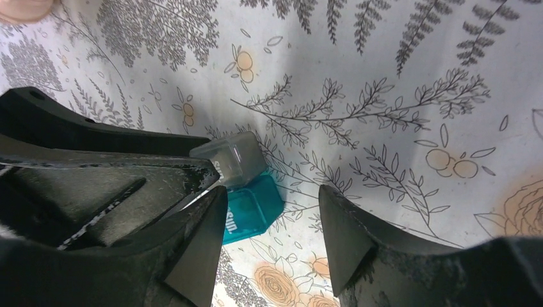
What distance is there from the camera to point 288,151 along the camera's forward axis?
15.6 centimetres

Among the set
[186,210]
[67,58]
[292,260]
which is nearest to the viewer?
[186,210]

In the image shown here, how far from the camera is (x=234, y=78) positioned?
6.18 inches

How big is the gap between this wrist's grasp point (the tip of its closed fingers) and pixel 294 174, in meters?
0.02

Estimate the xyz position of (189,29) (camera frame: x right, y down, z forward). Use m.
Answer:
(-0.050, -0.074, 0.161)

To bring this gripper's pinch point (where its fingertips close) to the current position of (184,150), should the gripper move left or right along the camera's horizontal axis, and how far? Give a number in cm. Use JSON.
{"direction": "left", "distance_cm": 5.6}

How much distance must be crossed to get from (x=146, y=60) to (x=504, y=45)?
0.20 meters

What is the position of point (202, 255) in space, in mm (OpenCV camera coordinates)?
(-26, 35, 99)

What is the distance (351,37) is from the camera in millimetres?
115

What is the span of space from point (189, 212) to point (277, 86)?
0.08 meters

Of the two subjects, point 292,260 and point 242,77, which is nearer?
point 242,77

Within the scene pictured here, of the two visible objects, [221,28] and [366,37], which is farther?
[221,28]

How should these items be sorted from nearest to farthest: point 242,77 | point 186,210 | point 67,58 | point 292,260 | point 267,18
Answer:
point 186,210 < point 267,18 < point 242,77 < point 292,260 < point 67,58

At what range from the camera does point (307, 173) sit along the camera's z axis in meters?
0.15

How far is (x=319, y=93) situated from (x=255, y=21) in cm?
4.8

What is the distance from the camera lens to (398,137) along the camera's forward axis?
0.12m

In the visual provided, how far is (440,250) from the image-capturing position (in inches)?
2.45

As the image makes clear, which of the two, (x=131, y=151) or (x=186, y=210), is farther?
(x=131, y=151)

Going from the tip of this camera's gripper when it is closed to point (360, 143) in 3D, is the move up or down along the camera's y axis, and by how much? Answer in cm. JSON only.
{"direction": "up", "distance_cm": 2.4}

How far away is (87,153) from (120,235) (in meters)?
0.04

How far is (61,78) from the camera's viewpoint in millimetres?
274

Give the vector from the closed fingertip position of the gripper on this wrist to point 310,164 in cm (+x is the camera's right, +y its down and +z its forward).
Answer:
(2.1, -1.4, 0.2)

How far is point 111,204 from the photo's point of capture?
13.3cm

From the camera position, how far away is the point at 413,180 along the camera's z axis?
12.4 centimetres

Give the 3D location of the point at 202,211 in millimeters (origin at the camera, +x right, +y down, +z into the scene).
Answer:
(-27, 21, 104)

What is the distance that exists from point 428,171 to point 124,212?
144 millimetres

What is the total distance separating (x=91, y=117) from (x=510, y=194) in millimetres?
321
